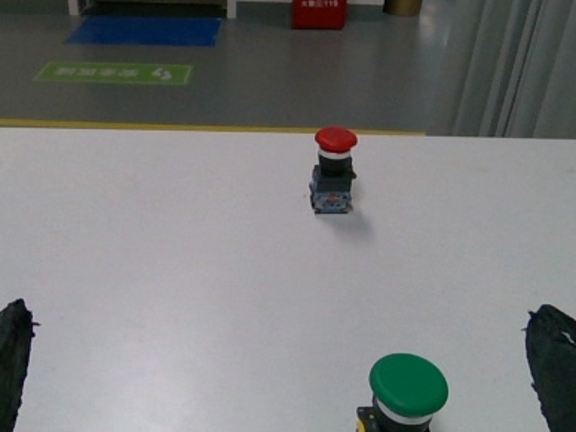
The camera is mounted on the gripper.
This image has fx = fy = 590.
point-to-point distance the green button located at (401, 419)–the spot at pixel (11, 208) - 0.412 meters
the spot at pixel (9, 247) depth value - 0.488 meters
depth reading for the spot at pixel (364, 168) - 0.635 meters
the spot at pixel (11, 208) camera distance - 0.538 meters
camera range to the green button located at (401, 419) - 0.297 meters
